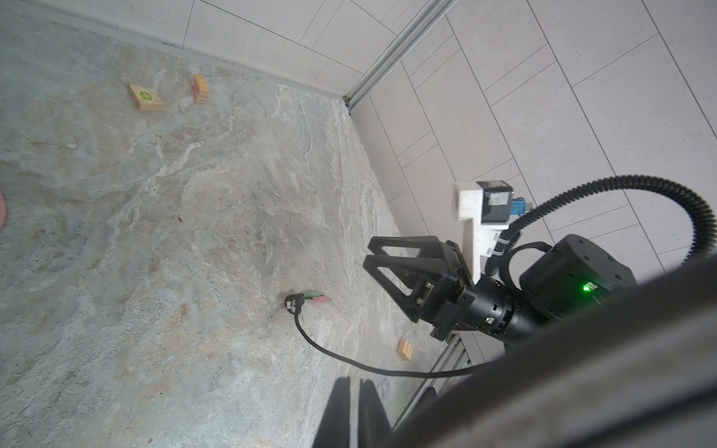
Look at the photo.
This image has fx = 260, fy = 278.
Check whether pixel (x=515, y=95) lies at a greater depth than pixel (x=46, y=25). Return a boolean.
True
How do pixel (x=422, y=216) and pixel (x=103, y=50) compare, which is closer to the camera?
pixel (x=103, y=50)
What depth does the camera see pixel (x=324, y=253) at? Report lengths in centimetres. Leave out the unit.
50.5
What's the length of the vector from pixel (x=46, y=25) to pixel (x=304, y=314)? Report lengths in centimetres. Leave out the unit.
48.9
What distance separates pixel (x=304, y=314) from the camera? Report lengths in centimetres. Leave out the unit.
42.6
